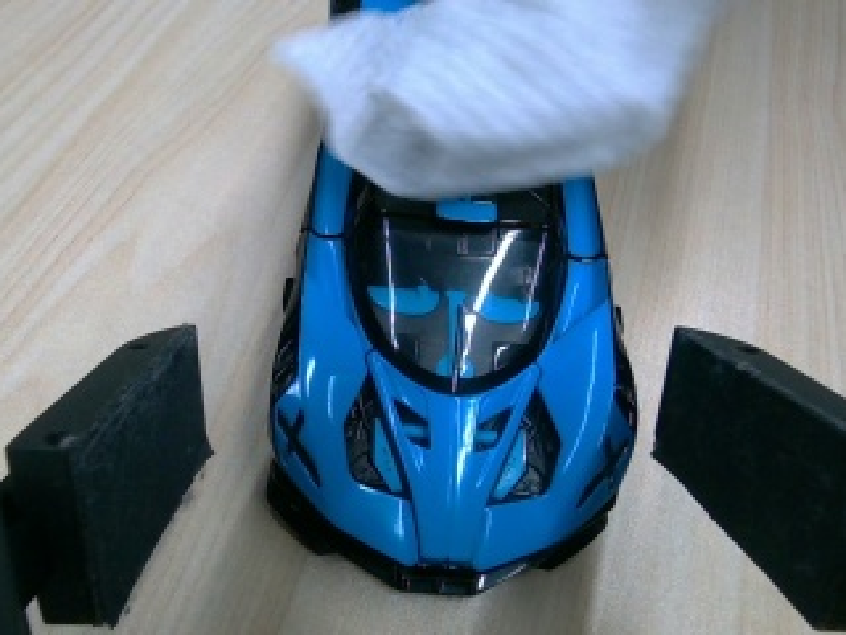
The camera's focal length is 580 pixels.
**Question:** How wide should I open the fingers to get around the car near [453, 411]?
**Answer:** 6.8 cm

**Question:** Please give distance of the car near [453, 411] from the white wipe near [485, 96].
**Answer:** 5.6 cm

